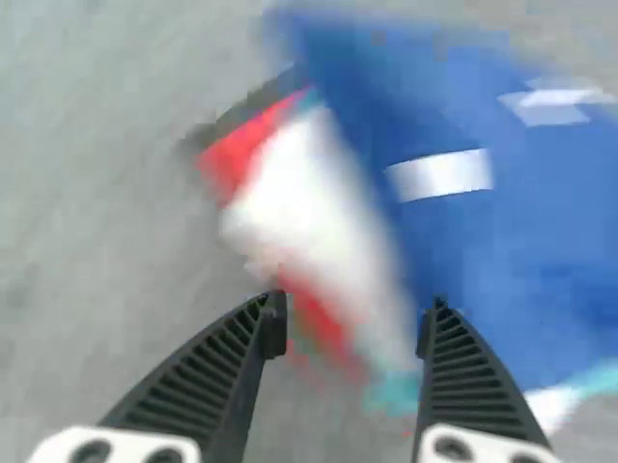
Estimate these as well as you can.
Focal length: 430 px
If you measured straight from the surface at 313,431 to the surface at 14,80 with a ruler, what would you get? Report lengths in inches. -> 10.4
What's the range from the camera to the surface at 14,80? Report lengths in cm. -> 25.6
